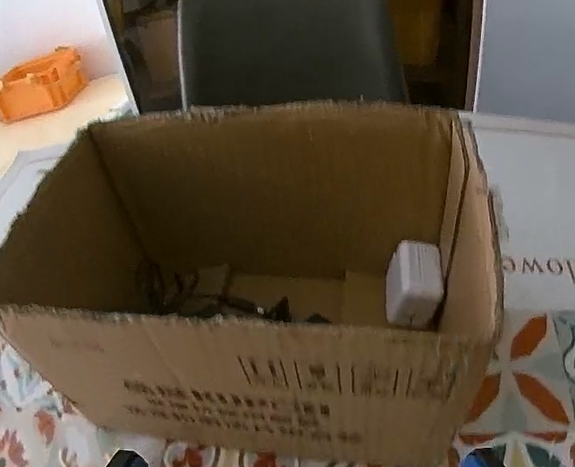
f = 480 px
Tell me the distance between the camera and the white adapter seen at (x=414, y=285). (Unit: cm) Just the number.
28.2
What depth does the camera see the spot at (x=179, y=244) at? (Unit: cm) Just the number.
35.5
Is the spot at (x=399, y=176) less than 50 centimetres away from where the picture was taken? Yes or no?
Yes
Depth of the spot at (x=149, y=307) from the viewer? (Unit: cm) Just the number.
35.3
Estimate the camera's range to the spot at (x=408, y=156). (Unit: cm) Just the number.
26.9
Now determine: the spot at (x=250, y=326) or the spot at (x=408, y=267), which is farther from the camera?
spot at (x=408, y=267)
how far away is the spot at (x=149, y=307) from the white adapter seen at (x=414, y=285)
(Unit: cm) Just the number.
19.8
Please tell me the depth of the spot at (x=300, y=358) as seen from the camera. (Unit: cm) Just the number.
16.9
